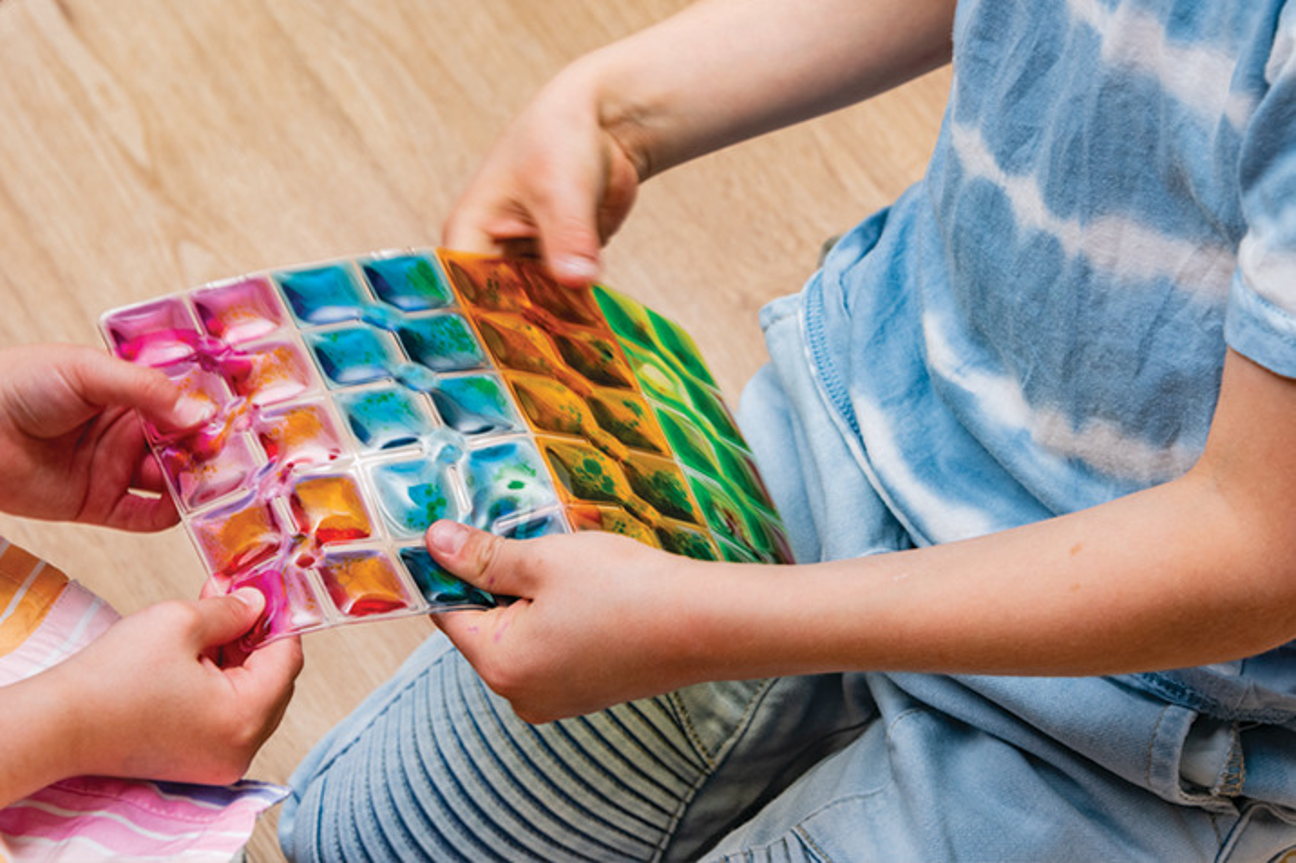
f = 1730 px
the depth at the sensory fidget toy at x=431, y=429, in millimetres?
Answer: 673 millimetres.
